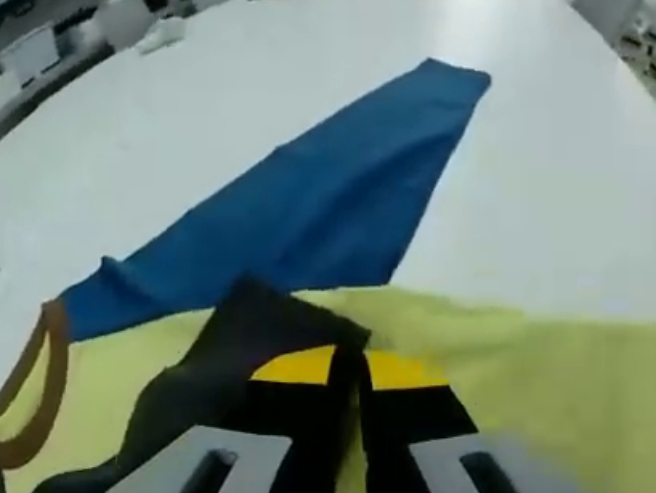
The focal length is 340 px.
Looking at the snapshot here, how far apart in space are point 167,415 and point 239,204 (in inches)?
5.59

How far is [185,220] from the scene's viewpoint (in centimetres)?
21.9

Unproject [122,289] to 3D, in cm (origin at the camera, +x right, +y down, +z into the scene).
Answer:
(-12.8, 3.1, 18.4)

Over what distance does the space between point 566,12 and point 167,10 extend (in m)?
2.227

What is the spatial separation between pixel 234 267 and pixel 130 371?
0.281 ft

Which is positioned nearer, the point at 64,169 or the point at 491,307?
the point at 491,307

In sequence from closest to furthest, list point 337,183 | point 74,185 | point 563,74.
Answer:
1. point 337,183
2. point 74,185
3. point 563,74

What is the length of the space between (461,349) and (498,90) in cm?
28.1

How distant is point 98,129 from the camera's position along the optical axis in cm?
36.7

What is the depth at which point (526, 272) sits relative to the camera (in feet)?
0.538

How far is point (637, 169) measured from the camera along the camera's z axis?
0.196 meters

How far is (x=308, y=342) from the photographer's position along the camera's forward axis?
0.140 m

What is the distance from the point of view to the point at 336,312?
0.157m

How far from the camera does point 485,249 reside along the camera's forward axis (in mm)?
179

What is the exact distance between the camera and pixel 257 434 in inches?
2.68

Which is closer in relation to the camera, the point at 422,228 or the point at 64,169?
the point at 422,228

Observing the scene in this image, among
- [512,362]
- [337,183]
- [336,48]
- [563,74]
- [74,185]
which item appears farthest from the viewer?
[336,48]

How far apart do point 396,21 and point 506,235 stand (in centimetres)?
49.5

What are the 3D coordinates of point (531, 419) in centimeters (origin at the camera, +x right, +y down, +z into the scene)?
(8.5, 8.0, 11.5)

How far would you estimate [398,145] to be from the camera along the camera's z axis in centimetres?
23.9

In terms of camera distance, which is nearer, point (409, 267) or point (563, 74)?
point (409, 267)

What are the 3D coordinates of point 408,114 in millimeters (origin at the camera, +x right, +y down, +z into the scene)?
(68, -111, 270)

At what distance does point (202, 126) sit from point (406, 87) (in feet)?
0.690
